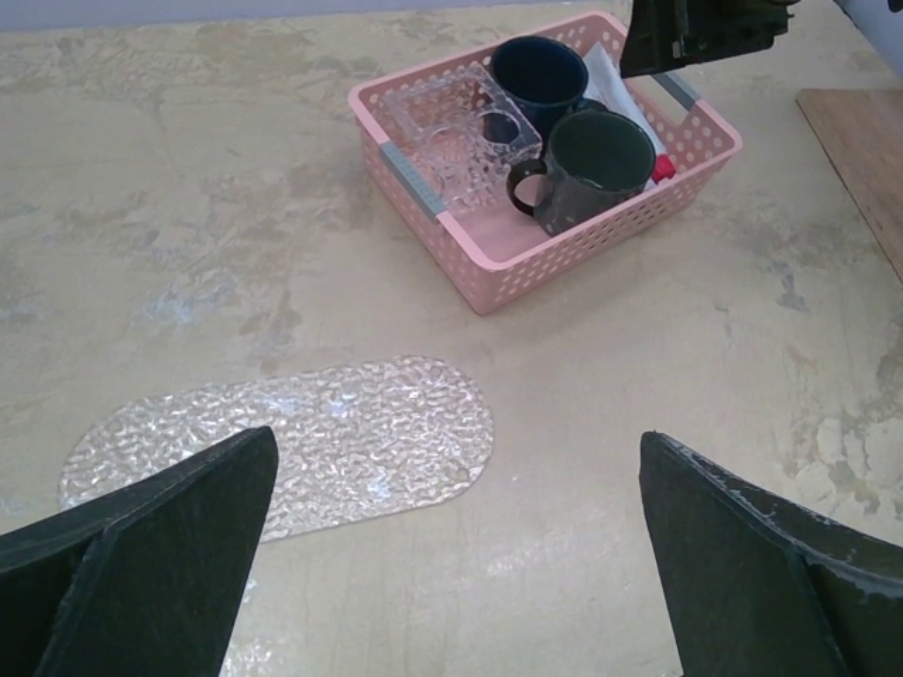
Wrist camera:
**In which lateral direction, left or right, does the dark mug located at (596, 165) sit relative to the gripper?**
That's right.

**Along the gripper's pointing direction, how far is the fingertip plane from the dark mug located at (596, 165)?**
Close to 36.1 centimeters.

